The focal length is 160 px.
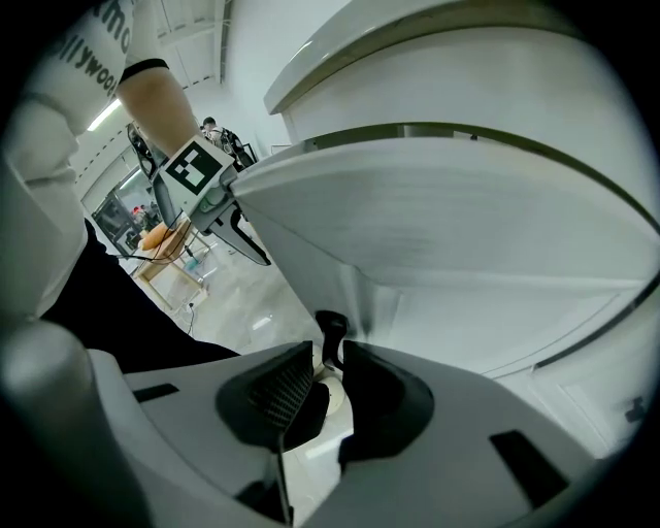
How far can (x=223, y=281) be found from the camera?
111.8cm

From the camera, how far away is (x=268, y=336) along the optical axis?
709 mm

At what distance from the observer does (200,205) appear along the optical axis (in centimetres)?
17.5

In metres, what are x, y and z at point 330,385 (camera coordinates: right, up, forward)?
(0.009, -0.448, 0.502)

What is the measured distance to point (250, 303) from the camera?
0.887 metres

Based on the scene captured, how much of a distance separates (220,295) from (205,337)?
1.087 feet

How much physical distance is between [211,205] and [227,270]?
1.245m

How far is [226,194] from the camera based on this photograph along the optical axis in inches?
7.25

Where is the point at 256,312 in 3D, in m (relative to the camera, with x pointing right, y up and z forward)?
(-0.411, -0.270, 0.829)

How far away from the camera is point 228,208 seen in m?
0.196

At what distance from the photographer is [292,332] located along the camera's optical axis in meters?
0.703

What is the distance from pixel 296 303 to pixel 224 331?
47.6cm

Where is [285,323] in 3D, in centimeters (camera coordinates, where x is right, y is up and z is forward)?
(-21.6, -29.0, 74.6)

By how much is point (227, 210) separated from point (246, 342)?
2.454 ft

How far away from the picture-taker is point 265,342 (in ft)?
2.258

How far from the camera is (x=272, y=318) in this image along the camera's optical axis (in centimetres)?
78.2
